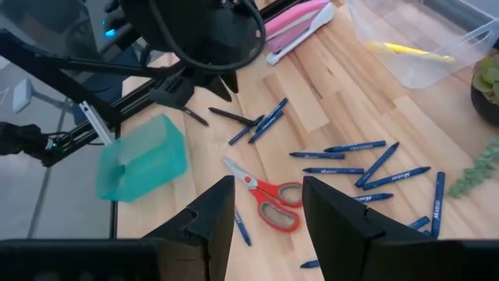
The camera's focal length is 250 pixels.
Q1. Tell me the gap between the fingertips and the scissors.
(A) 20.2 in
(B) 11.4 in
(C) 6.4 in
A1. B

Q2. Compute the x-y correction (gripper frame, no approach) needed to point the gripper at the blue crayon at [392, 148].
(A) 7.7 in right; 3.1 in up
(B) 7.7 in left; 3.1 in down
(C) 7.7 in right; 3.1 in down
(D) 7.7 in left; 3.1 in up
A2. C

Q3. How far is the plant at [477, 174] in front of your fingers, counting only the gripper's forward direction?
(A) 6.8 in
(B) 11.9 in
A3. A

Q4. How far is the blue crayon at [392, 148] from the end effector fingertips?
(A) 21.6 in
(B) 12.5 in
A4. B

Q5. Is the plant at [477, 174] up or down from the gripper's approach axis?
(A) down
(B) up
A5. A

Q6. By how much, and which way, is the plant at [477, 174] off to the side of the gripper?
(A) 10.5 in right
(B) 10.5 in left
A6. A

